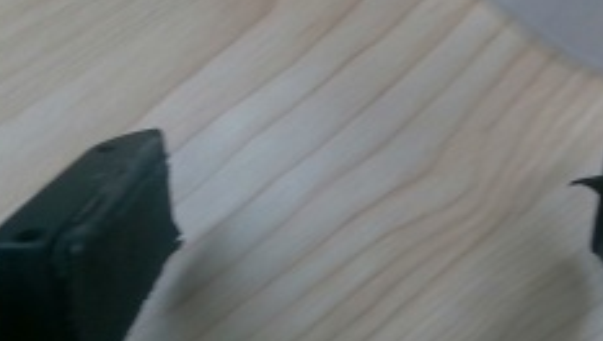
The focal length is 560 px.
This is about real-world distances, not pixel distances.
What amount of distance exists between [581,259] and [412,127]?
42 millimetres

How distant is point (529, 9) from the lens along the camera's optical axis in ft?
0.415

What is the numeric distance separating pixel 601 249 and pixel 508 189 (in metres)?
0.020

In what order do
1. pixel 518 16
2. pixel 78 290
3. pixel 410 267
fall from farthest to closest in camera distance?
pixel 518 16 > pixel 410 267 > pixel 78 290

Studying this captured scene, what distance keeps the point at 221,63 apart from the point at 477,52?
57 millimetres

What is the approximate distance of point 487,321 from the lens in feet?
0.326

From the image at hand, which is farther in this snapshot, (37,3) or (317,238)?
(37,3)

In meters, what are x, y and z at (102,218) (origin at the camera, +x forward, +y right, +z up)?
(0.073, -0.025, -0.006)

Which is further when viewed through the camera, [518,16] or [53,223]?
[518,16]

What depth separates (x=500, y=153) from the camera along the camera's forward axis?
0.112 meters

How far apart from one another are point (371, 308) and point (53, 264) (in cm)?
5.7

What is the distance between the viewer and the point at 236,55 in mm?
127

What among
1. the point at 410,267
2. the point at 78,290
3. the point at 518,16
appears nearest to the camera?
the point at 78,290

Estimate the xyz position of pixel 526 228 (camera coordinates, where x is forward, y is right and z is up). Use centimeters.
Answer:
(10.6, 4.4, -1.1)

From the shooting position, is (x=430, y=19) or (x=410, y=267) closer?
(x=410, y=267)

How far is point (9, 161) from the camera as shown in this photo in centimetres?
12.0

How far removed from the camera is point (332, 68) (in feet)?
0.407

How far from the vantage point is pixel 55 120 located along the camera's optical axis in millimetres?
124

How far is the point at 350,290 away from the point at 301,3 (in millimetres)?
68

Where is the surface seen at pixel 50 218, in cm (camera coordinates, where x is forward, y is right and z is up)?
(7.0, -3.0, -0.6)

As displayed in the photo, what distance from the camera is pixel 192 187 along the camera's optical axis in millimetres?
115

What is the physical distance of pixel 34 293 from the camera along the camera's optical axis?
65mm

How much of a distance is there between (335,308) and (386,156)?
1.28 inches
